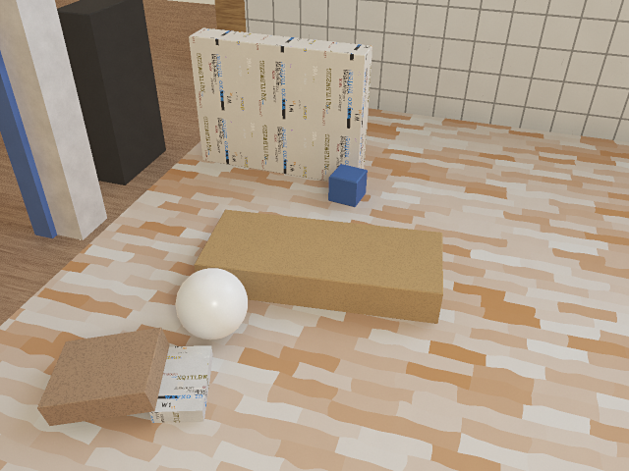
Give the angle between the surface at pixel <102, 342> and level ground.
10°.
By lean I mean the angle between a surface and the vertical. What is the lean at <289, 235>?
90°.
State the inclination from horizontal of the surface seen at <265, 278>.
89°.
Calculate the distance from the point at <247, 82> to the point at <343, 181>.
16cm.
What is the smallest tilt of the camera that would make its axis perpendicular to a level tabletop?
55°.
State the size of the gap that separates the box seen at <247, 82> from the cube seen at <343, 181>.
1cm.
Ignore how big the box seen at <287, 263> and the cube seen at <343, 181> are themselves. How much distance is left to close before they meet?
8cm.
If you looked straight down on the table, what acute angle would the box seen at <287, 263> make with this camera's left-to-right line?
10°.
